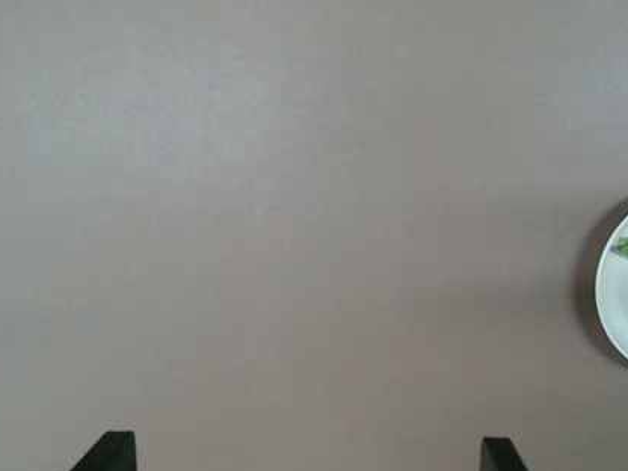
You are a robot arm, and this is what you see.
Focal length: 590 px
Please report the distance between the lens and the surface at (320, 326). ~24.4 inches
In three-dimensional space, how far apart are the surface at (17, 264) and the surface at (583, 266)? ~23.4 inches
The surface at (17, 264) — depth? ~25.2 inches
I want to know how far the surface at (587, 184) is from the camera. ~22.5 inches
Could you estimate how far the surface at (65, 350) is from the camera? ~25.5 inches
Checking: how far is the surface at (316, 219) from my camera right now? ~23.7 inches
